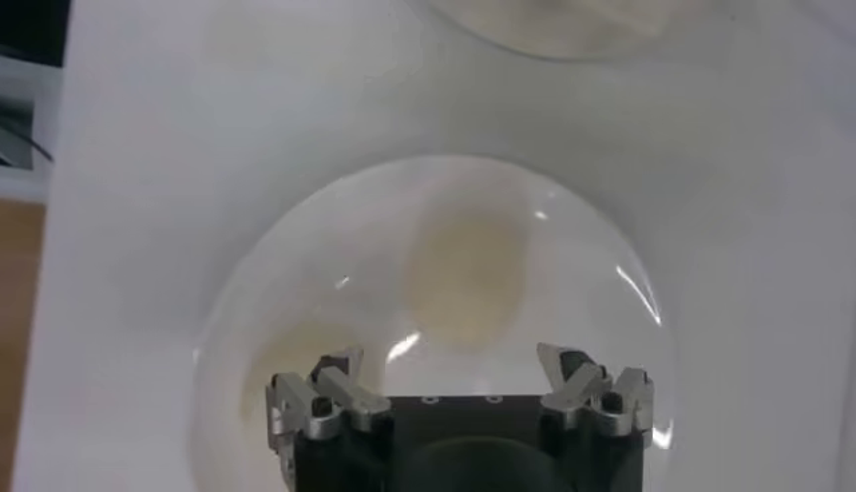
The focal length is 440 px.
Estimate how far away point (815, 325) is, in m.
0.35
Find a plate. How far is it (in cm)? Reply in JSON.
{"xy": [609, 289], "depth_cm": 30.8}
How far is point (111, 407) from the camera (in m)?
0.26
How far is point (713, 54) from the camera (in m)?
0.32
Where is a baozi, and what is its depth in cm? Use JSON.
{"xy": [462, 276], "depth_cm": 29.0}
